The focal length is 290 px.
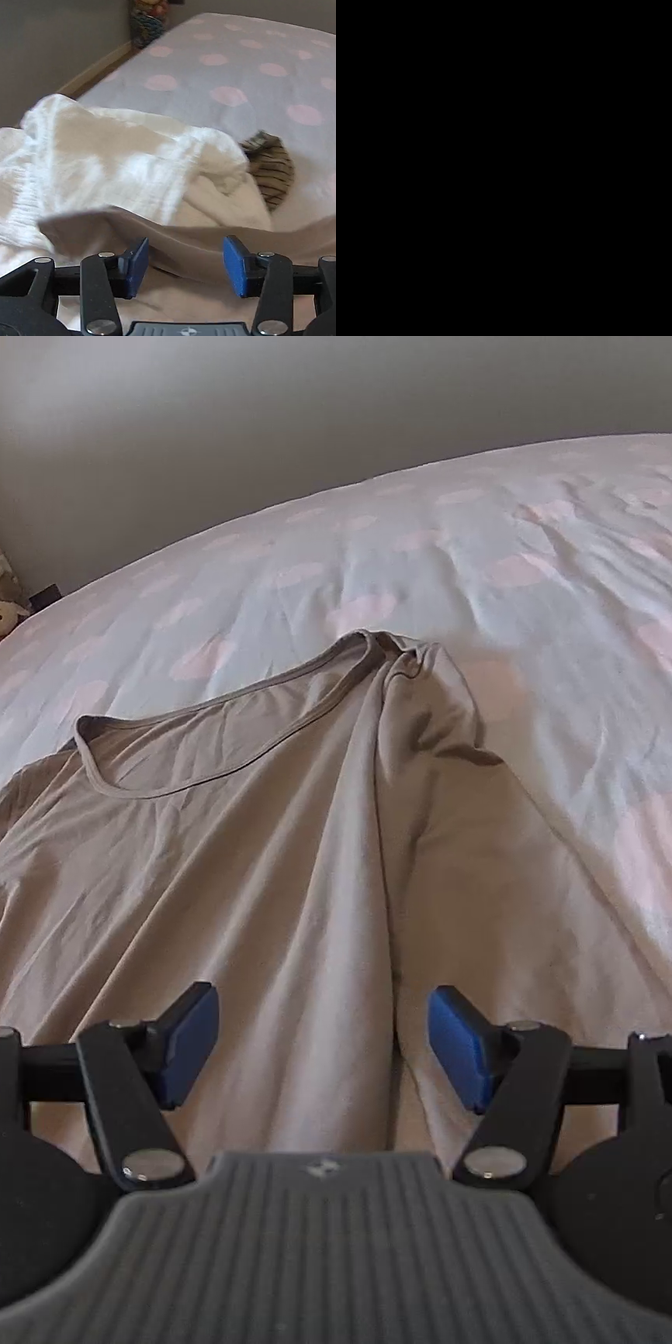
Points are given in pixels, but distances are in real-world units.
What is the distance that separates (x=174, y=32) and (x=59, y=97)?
0.67m

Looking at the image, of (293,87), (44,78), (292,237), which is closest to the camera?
(292,237)

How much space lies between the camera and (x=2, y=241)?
25.0cm

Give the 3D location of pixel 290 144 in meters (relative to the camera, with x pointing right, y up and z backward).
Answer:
(0.196, 0.040, -0.439)

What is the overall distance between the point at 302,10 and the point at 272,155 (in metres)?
1.63

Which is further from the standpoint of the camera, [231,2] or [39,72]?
[231,2]

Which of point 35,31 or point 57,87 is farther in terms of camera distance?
point 57,87

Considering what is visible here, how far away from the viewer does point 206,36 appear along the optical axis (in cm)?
81.9

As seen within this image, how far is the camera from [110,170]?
27.0 centimetres

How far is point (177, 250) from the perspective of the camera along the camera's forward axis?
213mm

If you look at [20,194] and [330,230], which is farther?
[330,230]

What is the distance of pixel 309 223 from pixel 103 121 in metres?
0.28

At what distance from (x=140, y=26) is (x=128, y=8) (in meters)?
0.16

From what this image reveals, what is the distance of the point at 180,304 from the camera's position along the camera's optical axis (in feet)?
0.72

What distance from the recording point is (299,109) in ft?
1.67

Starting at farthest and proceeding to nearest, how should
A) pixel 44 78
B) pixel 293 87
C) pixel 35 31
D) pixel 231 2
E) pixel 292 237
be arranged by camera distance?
pixel 231 2 → pixel 44 78 → pixel 35 31 → pixel 293 87 → pixel 292 237

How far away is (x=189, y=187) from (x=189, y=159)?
41 millimetres

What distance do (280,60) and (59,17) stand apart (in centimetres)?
114.1

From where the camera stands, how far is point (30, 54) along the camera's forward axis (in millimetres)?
1200

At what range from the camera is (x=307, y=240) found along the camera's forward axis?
0.31m

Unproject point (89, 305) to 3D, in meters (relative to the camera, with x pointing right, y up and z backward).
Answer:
(-0.021, -0.036, -0.070)

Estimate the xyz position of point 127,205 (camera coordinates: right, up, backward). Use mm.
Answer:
(-34, -31, -241)

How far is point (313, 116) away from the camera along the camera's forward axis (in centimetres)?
49.1
